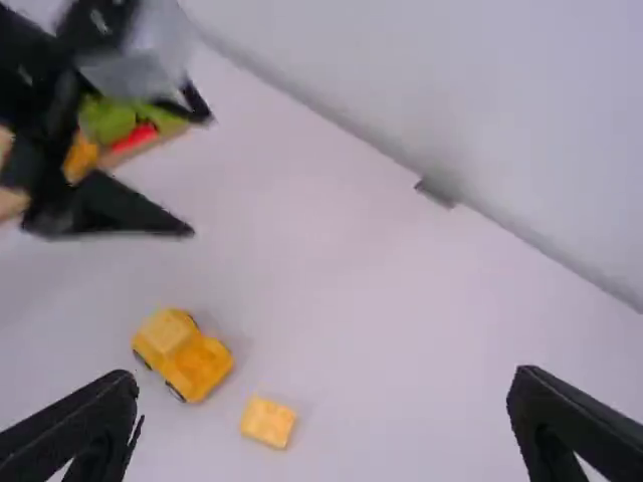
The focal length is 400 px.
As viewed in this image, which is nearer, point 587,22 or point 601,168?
point 587,22

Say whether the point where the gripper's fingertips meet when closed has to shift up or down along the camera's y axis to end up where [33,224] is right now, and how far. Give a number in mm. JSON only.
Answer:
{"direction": "up", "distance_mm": 47}

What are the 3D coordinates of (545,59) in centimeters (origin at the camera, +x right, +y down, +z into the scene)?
(24.3, -20.4, 42.7)

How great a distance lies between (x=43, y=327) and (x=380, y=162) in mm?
483

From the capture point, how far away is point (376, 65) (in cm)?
57.9

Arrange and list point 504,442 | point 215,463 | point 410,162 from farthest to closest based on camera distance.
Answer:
point 410,162 → point 504,442 → point 215,463

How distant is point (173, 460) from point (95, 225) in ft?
0.748

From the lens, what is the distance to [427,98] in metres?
0.551

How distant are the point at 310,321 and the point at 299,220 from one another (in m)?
0.149

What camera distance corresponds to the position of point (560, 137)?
1.503ft

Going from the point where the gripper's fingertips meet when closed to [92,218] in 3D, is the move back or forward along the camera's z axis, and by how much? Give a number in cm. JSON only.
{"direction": "forward", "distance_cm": 13.0}

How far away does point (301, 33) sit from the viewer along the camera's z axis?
646mm

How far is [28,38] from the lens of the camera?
19.2 centimetres

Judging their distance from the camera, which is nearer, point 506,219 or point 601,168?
point 601,168

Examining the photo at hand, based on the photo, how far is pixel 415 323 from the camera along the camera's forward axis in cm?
44.3

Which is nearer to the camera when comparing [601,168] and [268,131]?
[601,168]

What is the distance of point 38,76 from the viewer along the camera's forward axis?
19.5 cm

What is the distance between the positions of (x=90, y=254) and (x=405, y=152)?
1.530ft

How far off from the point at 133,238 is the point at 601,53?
0.553 meters

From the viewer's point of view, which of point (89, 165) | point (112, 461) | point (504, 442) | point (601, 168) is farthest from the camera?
point (89, 165)

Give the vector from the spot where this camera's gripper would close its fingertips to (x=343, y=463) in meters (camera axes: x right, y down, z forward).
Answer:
(0.017, 0.160, 0.255)

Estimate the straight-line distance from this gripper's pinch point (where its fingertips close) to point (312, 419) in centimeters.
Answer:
30.5

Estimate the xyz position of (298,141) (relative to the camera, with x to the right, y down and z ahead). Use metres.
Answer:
(-0.038, -0.167, 0.628)

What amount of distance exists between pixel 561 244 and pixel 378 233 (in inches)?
9.76

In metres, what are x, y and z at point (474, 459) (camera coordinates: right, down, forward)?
(0.140, 0.197, 0.361)

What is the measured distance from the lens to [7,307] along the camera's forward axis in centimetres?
41.3

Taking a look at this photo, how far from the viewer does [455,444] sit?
1.205 ft
